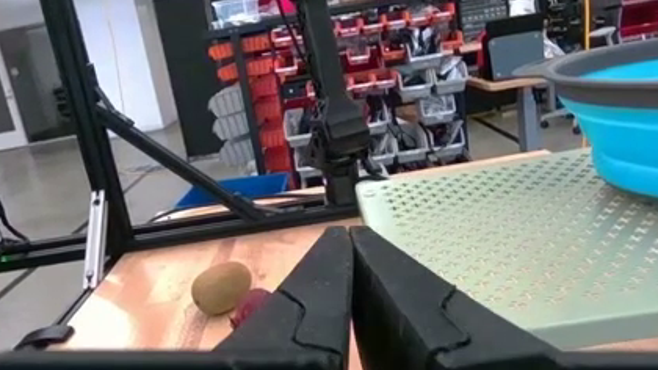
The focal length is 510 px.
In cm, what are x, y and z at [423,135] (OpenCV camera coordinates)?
(44.0, -23.5, 239.7)

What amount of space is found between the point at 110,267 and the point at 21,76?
16.931ft

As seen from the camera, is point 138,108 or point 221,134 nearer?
point 221,134

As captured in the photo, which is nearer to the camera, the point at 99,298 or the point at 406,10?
the point at 99,298

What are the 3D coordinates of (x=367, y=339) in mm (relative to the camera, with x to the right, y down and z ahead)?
(6, 26, 88)

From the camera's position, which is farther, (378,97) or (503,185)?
(378,97)

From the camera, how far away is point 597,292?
23.9 cm

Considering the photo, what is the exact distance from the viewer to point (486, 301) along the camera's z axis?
244mm

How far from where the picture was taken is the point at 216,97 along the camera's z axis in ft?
9.139

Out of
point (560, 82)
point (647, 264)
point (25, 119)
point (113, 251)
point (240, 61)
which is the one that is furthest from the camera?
point (25, 119)

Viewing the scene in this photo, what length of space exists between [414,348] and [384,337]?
13mm

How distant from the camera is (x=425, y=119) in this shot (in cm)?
235.0

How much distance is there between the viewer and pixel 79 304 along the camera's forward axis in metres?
0.639

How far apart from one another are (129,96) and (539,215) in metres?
5.314

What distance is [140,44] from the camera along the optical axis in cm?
498.2

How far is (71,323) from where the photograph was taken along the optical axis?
1.949 feet

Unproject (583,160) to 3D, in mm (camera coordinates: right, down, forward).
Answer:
(200, -20, 410)

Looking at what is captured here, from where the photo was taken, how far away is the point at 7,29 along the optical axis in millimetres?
4767

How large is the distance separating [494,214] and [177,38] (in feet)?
14.468

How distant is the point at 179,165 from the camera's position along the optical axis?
75.3 cm

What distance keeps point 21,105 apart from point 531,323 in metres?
5.818

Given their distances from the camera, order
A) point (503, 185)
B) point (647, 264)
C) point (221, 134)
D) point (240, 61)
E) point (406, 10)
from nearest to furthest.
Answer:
point (647, 264) → point (503, 185) → point (406, 10) → point (240, 61) → point (221, 134)

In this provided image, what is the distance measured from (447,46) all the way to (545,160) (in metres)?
2.082
